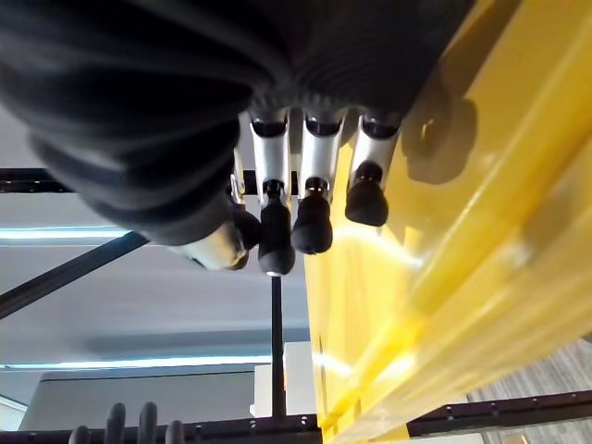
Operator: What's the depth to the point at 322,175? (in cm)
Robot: 11.1
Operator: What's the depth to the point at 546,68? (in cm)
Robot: 7.4
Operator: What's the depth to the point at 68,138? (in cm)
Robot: 5.7
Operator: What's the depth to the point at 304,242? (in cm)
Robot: 10.0
